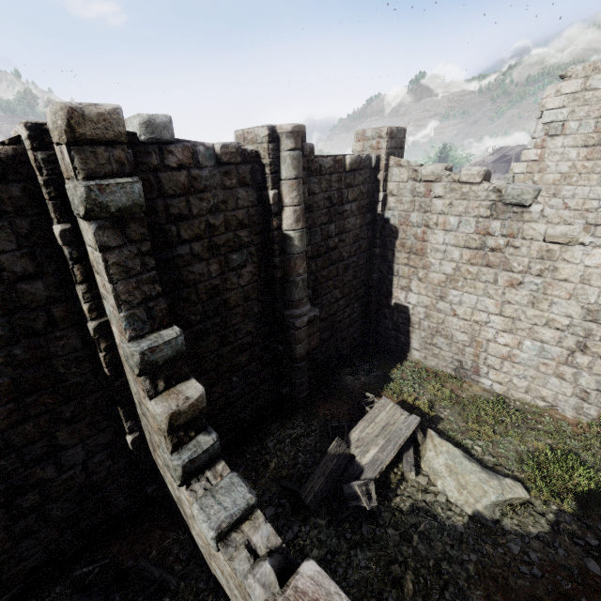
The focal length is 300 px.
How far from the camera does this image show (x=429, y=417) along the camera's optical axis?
9.25 meters

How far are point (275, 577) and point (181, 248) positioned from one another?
18.9 ft

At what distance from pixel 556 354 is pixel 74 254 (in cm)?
1178

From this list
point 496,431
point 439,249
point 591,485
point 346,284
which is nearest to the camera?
point 591,485

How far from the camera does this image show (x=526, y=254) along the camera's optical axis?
27.3 ft

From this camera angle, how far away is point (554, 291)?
321 inches

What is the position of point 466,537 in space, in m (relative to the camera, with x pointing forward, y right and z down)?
(6.18, 3.41, 4.88)

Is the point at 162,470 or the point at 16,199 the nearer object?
the point at 16,199

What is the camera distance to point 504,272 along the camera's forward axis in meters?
8.83

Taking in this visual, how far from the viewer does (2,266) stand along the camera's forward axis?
446cm

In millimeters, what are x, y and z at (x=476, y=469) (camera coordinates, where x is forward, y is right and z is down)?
(7125, 4175, 3997)

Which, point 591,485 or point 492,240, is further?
point 492,240

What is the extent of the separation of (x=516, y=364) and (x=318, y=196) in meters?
8.03

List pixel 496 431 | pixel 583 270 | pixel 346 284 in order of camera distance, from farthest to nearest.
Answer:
pixel 346 284, pixel 496 431, pixel 583 270

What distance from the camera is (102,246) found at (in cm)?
433

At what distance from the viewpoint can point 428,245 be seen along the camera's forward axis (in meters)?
10.2

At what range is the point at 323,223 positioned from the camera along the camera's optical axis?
30.5 ft

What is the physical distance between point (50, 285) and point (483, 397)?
38.7 ft

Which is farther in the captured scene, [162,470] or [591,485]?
[591,485]

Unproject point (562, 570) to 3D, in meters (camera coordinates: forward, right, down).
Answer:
(5.56, 4.84, 4.99)

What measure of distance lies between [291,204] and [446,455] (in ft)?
24.3

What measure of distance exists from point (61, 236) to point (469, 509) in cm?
950

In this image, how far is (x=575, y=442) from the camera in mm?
8000
